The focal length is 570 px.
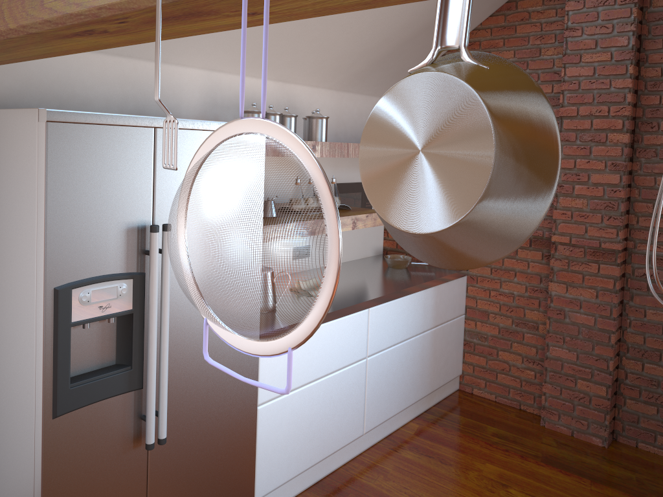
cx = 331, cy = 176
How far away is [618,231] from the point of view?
10.7 feet

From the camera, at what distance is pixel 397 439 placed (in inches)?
130

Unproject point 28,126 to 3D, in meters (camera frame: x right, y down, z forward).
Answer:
(-0.95, -0.16, 1.78)

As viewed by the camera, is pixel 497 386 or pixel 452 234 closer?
pixel 452 234

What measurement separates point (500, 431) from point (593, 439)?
1.73ft

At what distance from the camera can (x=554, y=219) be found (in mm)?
3482

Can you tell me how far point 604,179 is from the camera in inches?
129

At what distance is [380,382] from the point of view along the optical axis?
3223 mm

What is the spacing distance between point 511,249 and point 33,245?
5.56 ft

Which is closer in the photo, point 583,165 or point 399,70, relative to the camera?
point 583,165

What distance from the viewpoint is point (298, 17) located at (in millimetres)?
847

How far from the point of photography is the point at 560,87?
3.57 metres

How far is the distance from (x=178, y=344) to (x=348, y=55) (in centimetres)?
208

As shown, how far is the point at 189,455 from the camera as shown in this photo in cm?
220

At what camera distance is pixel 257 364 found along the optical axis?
8.04ft

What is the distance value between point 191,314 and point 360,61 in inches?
81.9

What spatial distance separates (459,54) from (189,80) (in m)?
2.63

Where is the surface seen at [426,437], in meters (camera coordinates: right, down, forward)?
(0.56, 1.53, 3.36)

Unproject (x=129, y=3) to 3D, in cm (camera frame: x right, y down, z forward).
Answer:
(-30, -26, 84)

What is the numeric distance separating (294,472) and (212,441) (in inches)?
24.0

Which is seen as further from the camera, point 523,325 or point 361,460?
point 523,325

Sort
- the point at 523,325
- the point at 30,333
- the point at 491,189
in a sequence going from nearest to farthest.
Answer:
the point at 491,189, the point at 30,333, the point at 523,325

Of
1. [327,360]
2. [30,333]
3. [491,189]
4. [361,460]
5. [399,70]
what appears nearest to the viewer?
[491,189]
